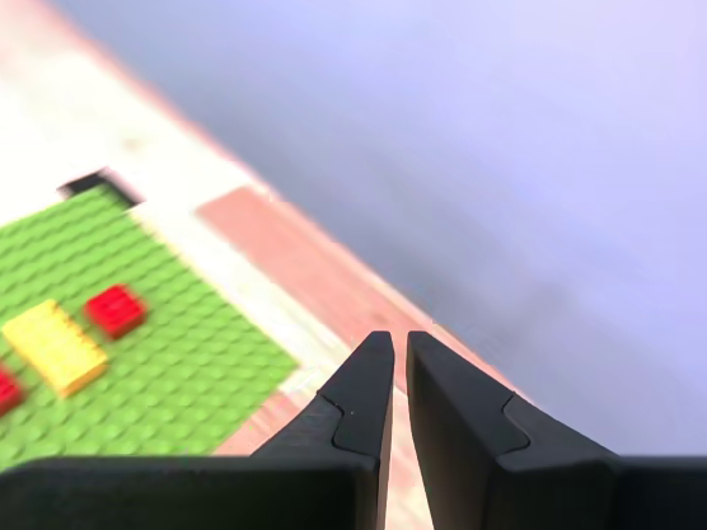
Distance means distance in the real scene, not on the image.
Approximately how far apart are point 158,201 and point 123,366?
0.18 meters

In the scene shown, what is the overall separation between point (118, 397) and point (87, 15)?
1.25 m

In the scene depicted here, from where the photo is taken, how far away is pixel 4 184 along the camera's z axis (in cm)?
44.3

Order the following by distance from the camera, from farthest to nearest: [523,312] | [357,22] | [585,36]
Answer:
[523,312] > [357,22] > [585,36]

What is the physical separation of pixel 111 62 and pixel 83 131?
13.6 cm

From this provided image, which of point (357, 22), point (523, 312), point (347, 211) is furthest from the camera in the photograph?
point (347, 211)

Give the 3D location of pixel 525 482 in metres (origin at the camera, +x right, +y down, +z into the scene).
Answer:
(0.018, 0.022, 0.051)

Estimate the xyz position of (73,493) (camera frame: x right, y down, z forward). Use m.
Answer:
(-0.019, 0.016, 0.035)

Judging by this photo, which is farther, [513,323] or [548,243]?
[513,323]

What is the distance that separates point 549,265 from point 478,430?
96.3cm

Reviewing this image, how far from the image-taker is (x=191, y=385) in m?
0.39

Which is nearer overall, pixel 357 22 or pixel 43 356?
pixel 43 356

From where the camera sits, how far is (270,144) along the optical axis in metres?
1.19

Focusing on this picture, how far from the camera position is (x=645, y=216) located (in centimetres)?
80.7

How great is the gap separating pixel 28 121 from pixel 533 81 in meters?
0.70

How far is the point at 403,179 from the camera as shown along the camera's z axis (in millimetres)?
1041

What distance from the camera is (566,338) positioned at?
3.356 ft

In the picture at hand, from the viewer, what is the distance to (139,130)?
1.779 feet

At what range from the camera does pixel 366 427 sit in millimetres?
64

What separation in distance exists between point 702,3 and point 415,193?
553mm

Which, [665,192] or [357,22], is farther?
[357,22]

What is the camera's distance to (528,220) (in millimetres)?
931

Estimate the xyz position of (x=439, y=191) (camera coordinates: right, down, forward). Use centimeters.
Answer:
(17.3, -14.8, 100.8)
